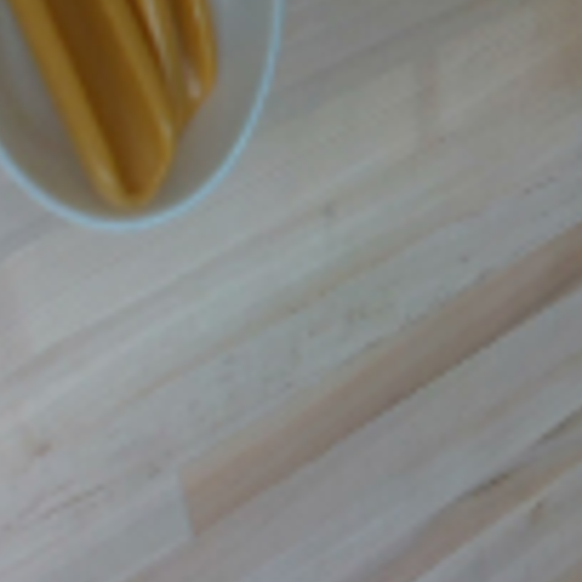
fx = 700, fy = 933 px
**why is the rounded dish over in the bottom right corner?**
it isn't, the dish is in the top left corner.

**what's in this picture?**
a blurry view of a light wooden surface with a pale rounded dish in the top left corner holding some long, shiny orange-yellow things.

**How far back from the bowl at pixel 236,65 is the spot at pixel 447,82 along the optical axis, in centimeters?**
approx. 6.5cm

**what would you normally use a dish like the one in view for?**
it's normally used for holding or serving food.

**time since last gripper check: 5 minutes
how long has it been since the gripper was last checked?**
5 minutes

